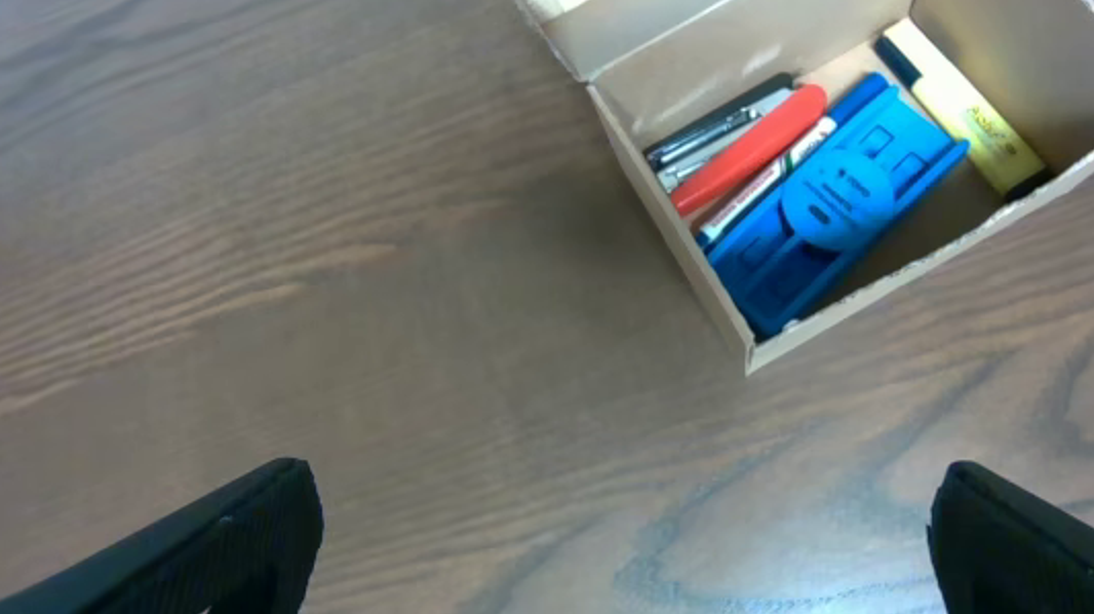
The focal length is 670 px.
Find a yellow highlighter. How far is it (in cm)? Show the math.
Pixel: (1004, 157)
Endpoints: (942, 127), (980, 93)
Apparent span = sqrt((980 - 942)**2 + (127 - 93)**2) = 51 px
Physical span ~ 2.7 cm
Distance from the camera = focal length * physical span / apparent span = 670 * 2.7 / 51 = 35.5 cm
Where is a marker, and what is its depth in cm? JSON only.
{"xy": [871, 87], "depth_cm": 36.0}
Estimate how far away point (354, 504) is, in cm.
36.1
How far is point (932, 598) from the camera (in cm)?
30.2
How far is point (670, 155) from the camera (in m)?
0.373
